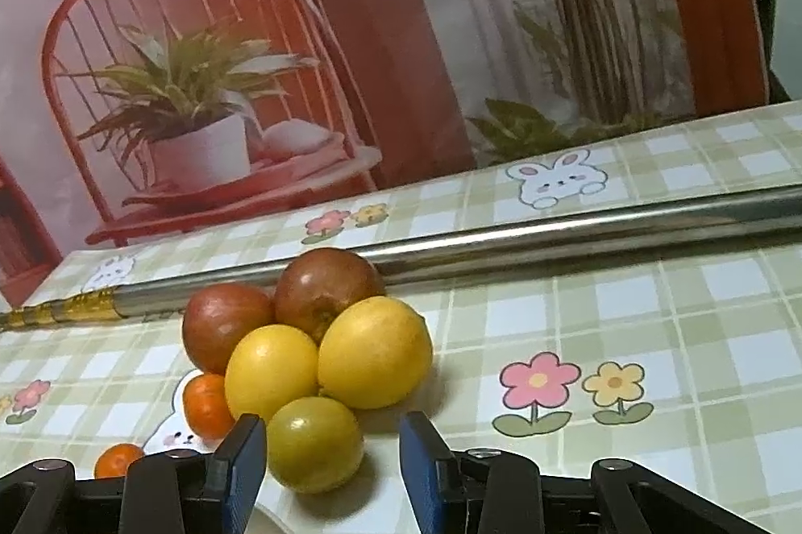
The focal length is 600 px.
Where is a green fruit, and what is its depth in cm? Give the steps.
Pixel: (315, 444)
Opposite edges: (307, 396), (321, 492)
Span in pixels = sqrt((321 - 307)**2 + (492 - 396)**2) = 97 px
Real span ~ 4.7 cm
Distance from the camera = focal length * real span / span in pixels = 600 * 4.7 / 97 = 29.1 cm
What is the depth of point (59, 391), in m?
0.469
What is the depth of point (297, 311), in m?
0.348
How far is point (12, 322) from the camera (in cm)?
60.6
